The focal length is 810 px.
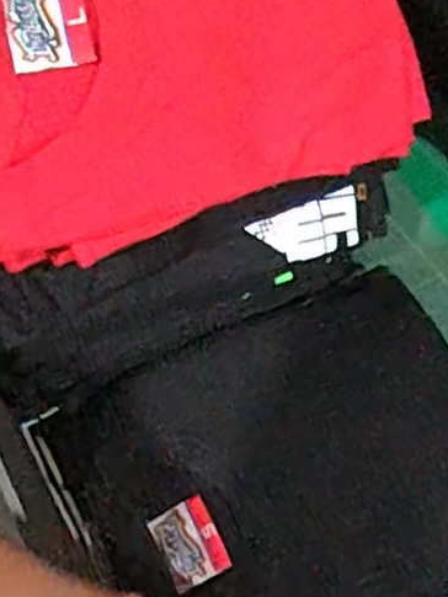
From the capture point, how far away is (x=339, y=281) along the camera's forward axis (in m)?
0.665

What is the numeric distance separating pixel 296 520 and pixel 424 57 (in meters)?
0.469

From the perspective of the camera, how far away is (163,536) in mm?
572

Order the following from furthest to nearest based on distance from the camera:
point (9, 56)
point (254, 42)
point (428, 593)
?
1. point (428, 593)
2. point (254, 42)
3. point (9, 56)

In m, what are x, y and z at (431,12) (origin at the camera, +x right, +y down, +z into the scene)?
(0.206, -0.283, 0.767)

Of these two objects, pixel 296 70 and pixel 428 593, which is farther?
pixel 428 593

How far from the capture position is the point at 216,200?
0.448 metres

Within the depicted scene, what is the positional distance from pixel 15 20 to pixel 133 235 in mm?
123

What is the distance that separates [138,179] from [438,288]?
0.375 meters

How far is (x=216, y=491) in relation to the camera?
1.986ft

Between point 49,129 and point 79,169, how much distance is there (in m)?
0.024

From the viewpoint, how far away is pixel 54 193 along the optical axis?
0.402 metres

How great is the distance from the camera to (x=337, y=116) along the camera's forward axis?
46.6cm

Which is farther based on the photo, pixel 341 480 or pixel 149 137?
pixel 341 480

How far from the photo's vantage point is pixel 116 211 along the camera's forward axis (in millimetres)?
418

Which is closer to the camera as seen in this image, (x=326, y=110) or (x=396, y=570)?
(x=326, y=110)

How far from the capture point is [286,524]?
59.6 cm

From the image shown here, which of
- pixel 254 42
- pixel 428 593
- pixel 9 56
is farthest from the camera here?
pixel 428 593

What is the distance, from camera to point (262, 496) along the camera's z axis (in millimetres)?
603

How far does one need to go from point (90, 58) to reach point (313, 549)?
1.209ft

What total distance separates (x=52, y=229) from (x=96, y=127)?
0.055 m

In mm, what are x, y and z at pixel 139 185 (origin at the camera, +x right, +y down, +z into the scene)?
(-44, -59, 423)

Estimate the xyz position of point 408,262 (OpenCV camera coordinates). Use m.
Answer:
(0.163, -0.032, 0.713)
